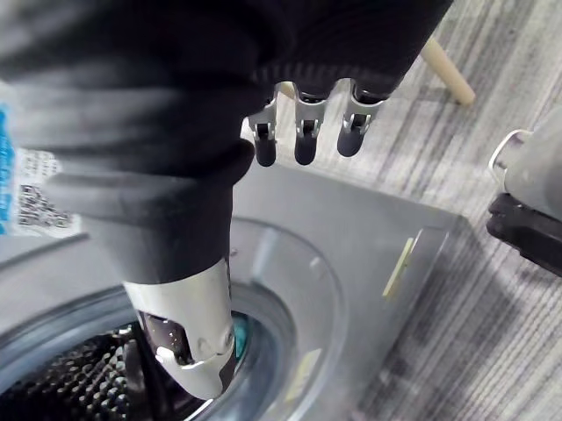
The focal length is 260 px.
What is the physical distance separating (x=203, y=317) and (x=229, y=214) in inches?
1.11

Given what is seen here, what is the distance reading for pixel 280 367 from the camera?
31.4 centimetres

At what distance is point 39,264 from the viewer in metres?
0.133

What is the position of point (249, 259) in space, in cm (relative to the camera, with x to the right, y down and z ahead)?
(-2.0, 3.1, 21.4)

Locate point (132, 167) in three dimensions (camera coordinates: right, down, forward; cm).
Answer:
(-2.6, -1.0, 4.8)

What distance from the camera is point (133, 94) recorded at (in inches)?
1.59

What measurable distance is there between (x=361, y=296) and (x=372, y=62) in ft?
1.060

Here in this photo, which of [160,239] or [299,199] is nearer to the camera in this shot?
[160,239]

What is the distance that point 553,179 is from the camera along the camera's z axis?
0.218 metres

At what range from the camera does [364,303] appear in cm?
35.6

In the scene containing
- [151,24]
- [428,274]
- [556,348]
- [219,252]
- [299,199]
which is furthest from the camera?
[428,274]

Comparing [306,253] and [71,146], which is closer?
[71,146]

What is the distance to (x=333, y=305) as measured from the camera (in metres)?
0.314

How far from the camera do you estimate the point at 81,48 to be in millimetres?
36

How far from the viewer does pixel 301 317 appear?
0.290 metres

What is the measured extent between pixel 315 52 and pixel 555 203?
289 millimetres

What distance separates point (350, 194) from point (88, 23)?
246 millimetres

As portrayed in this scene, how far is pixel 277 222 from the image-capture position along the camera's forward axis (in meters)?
0.215

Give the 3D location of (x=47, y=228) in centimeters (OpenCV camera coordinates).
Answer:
(-11.1, 0.3, 12.9)

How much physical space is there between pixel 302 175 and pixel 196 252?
17.0cm

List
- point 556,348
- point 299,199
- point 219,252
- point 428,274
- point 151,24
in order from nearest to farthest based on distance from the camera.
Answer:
point 151,24 < point 219,252 < point 299,199 < point 556,348 < point 428,274

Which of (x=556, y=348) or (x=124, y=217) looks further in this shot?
(x=556, y=348)

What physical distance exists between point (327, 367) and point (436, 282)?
0.239 metres
